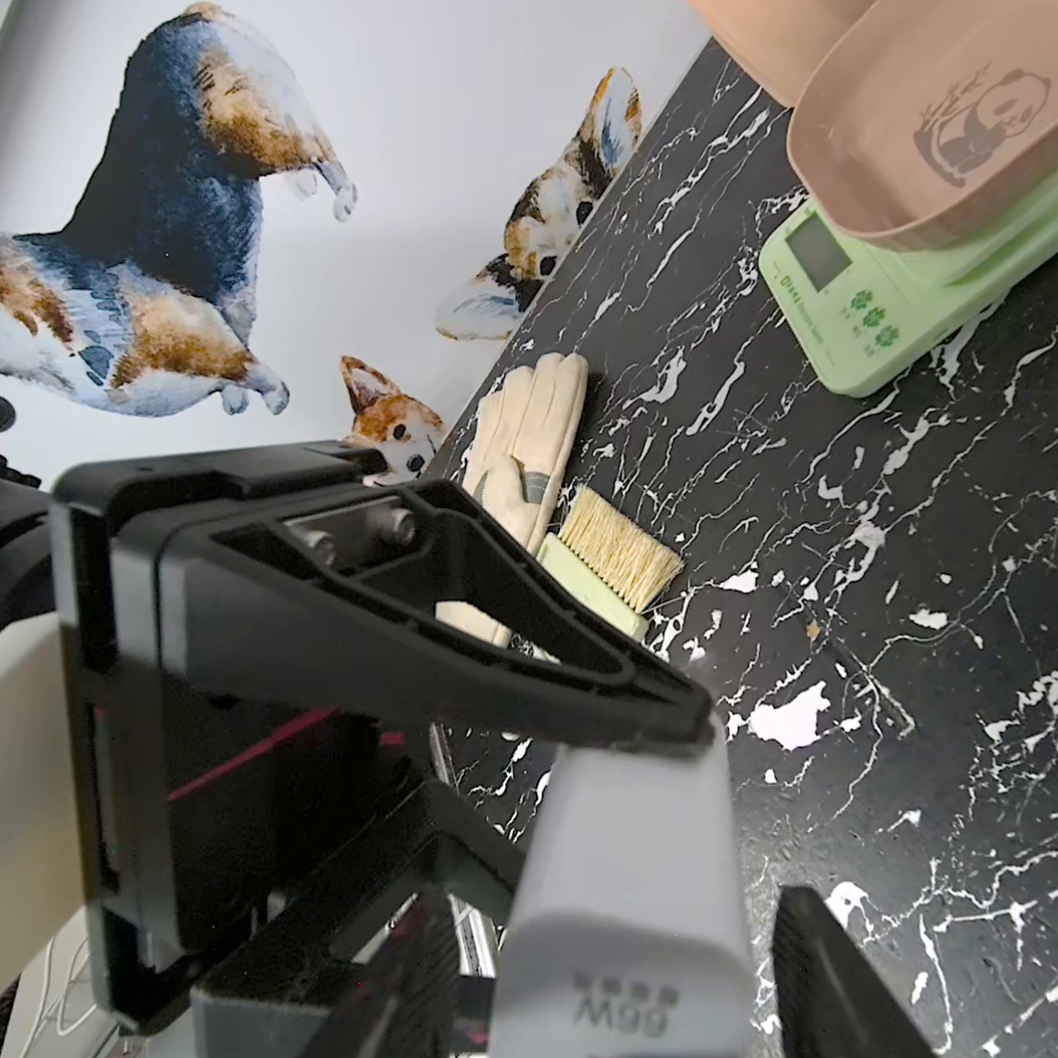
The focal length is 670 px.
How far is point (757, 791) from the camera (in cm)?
31.2
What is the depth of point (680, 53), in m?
0.641
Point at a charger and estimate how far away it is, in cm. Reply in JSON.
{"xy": [620, 867], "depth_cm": 7.8}
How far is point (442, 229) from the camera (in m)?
0.644
